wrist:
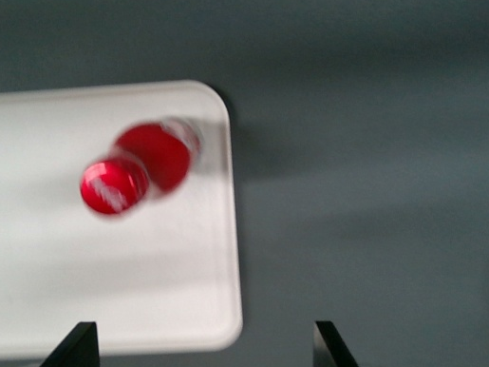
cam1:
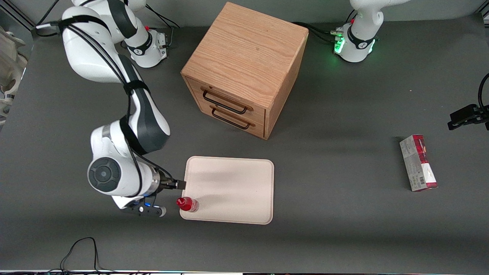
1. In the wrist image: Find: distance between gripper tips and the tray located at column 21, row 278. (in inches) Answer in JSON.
{"answer_in": 11.7}
